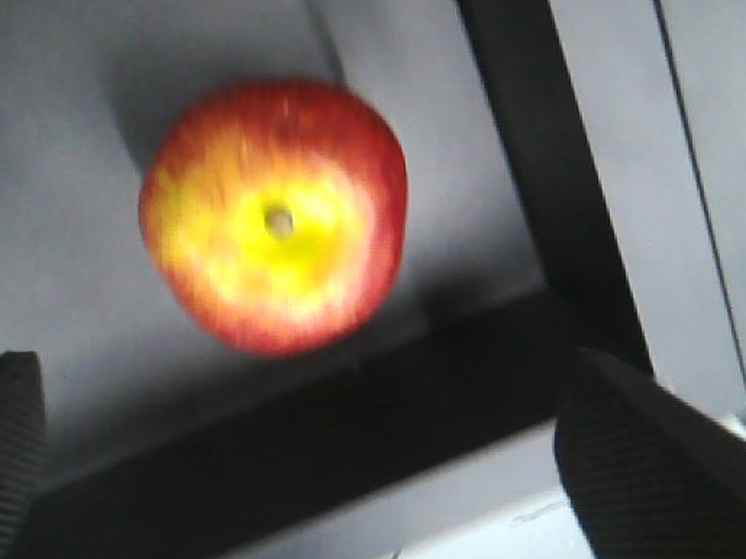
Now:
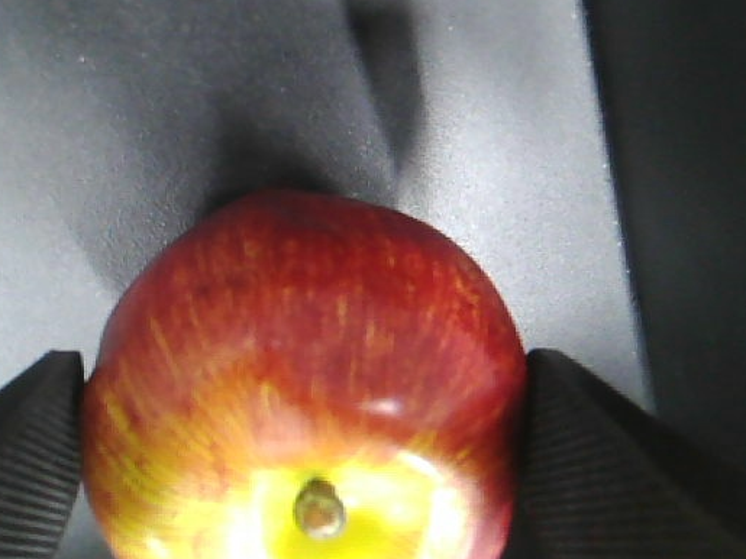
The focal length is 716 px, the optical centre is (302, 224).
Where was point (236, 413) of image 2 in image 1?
[218, 153]
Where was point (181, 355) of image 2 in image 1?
[186, 130]
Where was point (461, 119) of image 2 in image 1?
[364, 39]
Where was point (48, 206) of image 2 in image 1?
[98, 116]
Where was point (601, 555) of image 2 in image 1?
on the gripper
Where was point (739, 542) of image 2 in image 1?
on the gripper
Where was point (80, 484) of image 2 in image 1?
on the gripper
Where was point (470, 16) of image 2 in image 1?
out of view
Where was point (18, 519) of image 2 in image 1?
on the gripper
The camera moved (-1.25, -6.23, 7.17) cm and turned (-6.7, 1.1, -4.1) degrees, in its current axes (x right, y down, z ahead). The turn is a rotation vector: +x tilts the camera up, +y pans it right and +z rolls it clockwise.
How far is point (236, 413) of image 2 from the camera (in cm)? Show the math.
In image 1: (218, 153)
Lens distortion: small
Without the rotation = (218, 153) rotated by (6.7, -1.1, 4.1) degrees = (211, 60)
Shift in y = 60 - 413 = -353 px
Pixels from centre = 60 - 224 = -164 px
Depth = (focal length × move down - pixels from centre × move ahead) / shift = (716 × (-6.23) - (-164) × 7.17) / (-353) = (-4460.68 - (-1175.88)) / (-353) = -3284.8 / (-353) = 9.3 cm
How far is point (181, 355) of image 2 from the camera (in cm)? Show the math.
In image 1: (186, 130)
Lens distortion: small
Without the rotation = (186, 130) rotated by (6.7, -1.1, 4.1) degrees = (179, 34)
Shift in y = 34 - 355 = -321 px
Pixels from centre = 34 - 224 = -190 px
Depth = (focal length × move down - pixels from centre × move ahead) / shift = (716 × (-6.23) - (-190) × 7.17) / (-321) = (-4460.68 - (-1362.3)) / (-321) = -3098.38 / (-321) = 9.7 cm
